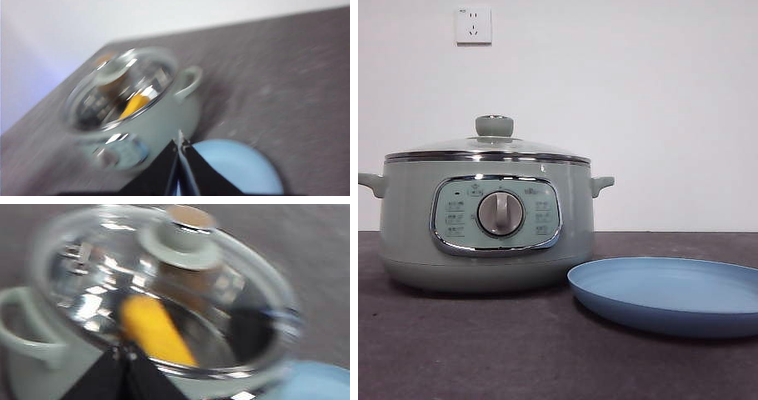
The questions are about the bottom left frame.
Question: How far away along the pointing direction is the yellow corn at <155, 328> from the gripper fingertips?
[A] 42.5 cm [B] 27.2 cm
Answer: B

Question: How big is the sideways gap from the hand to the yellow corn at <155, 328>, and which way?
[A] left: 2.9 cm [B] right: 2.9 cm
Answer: B

